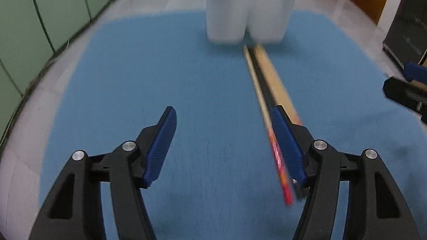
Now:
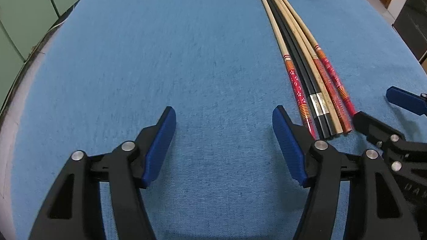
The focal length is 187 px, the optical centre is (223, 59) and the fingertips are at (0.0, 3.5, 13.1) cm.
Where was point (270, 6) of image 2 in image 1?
[257, 75]
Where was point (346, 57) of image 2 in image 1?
[328, 117]
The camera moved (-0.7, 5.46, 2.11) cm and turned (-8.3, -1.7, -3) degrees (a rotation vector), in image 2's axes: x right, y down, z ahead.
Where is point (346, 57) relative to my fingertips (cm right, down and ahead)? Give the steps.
Match in image 1: (328, 117)
Lens distortion: too large to triangulate
Depth by eye ≈ 18.1 cm
Right of the camera ≈ 14.2 cm
Down from the camera ≈ -0.3 cm
From the fingertips = (right, down, depth) - fingertips = (14.2, -0.3, 18.1) - (0.0, 3.5, 13.1) = (14.2, -3.8, 5.0) cm
Between the fingers? no
